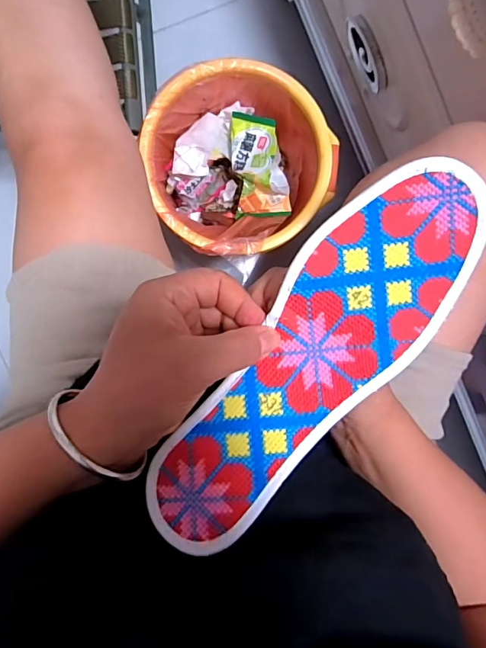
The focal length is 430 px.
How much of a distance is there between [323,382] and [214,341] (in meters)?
0.071

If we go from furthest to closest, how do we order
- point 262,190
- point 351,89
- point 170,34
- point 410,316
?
point 170,34 → point 351,89 → point 262,190 → point 410,316

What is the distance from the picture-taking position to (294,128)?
628 millimetres

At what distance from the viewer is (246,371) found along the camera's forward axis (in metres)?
0.255

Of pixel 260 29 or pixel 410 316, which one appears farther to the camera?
pixel 260 29

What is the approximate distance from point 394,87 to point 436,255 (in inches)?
19.07

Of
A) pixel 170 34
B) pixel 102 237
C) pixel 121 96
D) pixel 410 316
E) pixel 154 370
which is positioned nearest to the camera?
pixel 154 370

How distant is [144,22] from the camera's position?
2.517 ft

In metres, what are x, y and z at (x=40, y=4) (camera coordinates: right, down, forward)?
(-0.237, -0.374, 0.473)

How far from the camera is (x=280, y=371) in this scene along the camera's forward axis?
254 millimetres

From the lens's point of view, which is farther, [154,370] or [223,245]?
[223,245]

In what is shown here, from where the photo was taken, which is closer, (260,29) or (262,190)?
(262,190)

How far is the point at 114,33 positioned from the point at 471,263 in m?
0.552

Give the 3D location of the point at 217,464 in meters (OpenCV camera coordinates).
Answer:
(-0.015, 0.080, 0.254)

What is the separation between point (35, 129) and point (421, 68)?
1.551 feet

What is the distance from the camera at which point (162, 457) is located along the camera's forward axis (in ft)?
0.849

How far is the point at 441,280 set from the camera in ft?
0.770

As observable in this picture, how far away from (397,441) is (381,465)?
2.4cm

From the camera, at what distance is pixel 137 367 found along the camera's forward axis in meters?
0.218

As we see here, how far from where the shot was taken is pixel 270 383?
0.832 feet

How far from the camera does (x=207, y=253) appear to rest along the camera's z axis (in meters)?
0.567

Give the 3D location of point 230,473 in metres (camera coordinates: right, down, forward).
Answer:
(-0.008, 0.085, 0.252)

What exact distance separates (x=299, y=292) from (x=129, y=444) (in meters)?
0.123
